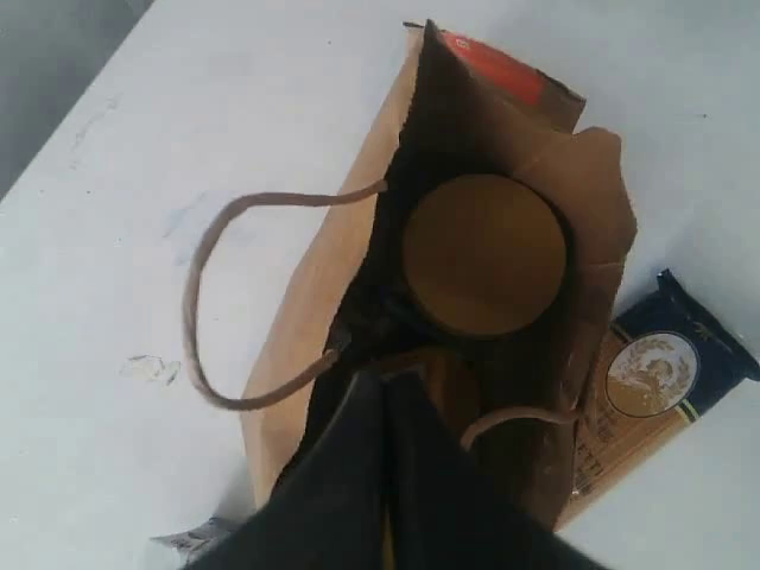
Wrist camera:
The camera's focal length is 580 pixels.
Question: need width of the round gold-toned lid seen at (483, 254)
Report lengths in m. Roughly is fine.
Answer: 0.09m.

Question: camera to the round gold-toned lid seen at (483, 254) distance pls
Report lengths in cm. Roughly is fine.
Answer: 33cm.

